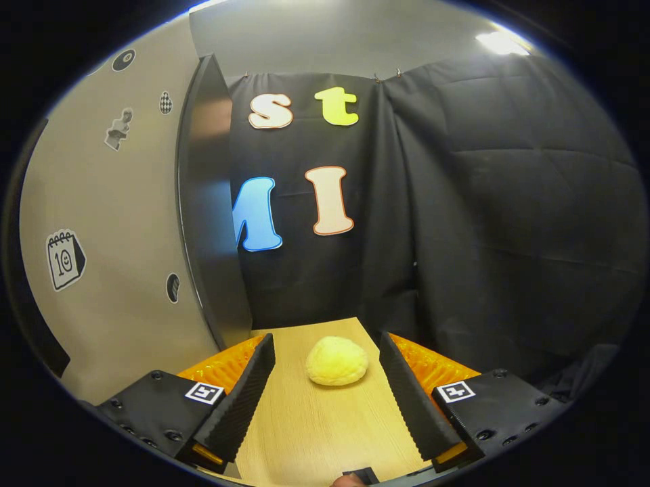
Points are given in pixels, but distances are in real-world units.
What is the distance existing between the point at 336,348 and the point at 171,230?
1.555ft

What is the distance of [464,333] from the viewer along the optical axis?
24.00 inches

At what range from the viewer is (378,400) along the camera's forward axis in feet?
1.195

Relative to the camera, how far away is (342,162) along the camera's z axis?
0.794 meters

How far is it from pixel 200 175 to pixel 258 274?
482 mm

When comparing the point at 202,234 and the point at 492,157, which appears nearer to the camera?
the point at 202,234

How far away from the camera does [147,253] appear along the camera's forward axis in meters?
0.188

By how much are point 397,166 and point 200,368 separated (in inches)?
35.66

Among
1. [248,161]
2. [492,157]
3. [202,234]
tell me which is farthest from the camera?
[248,161]

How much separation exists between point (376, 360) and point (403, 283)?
1.306 feet

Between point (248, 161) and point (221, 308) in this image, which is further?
point (248, 161)

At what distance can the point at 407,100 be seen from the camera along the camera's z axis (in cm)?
70.0

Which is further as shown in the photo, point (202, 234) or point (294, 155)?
point (294, 155)

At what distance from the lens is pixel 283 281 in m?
0.765

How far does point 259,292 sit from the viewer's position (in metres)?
0.740

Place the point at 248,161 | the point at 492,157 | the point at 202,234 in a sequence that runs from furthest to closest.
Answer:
the point at 248,161
the point at 492,157
the point at 202,234

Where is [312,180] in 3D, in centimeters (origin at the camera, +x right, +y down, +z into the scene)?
(-4.6, -26.4, 77.0)

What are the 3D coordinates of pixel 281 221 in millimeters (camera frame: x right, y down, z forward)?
(-154, -89, 747)

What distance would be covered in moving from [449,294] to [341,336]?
0.427 metres

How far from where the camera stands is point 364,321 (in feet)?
2.846

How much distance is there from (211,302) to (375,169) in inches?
30.24

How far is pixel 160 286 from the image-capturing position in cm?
20.3

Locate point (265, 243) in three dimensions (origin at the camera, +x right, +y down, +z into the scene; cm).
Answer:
(-20.9, 0.1, 73.2)
